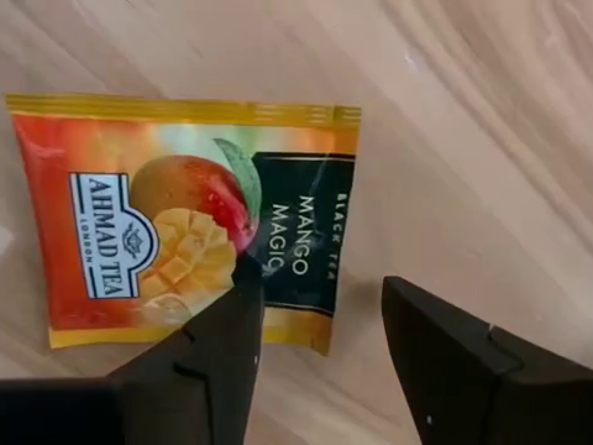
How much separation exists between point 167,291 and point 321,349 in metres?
0.05

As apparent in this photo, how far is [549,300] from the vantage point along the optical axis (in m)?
0.14

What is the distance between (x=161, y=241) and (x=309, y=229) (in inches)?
1.43

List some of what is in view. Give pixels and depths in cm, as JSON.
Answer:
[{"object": "mango sachet", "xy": [178, 221], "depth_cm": 9.5}]

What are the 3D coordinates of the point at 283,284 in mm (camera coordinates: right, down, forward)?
(-3, 16, 105)

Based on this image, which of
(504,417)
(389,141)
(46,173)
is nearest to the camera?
(504,417)

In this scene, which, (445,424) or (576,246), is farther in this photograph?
(576,246)

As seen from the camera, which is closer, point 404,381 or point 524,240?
point 404,381

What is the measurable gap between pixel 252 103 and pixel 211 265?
0.134 feet

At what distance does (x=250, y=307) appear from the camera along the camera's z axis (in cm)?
8.7

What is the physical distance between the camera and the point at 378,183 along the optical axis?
0.12 meters

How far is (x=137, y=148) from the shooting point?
0.09 meters

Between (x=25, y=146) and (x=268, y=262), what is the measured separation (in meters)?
0.06

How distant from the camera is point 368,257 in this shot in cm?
12.3

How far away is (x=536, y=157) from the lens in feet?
0.39

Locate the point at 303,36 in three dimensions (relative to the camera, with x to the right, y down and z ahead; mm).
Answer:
(2, -48, 102)

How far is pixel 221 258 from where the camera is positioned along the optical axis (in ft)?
0.33

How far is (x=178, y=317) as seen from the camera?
0.10m
